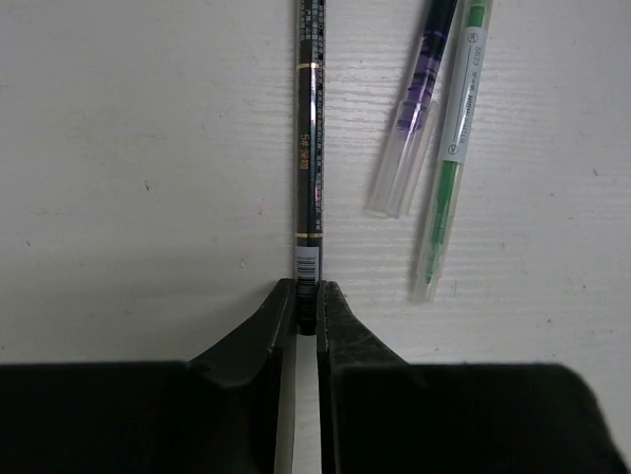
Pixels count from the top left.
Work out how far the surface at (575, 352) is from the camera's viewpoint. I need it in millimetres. 169 mm.
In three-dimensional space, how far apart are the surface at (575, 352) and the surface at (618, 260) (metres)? 0.043 m.
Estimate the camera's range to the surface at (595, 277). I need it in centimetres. 16.8 cm.
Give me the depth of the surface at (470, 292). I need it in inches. 6.3 in.
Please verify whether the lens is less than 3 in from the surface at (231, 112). No.
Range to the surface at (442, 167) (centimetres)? 15.2 cm.
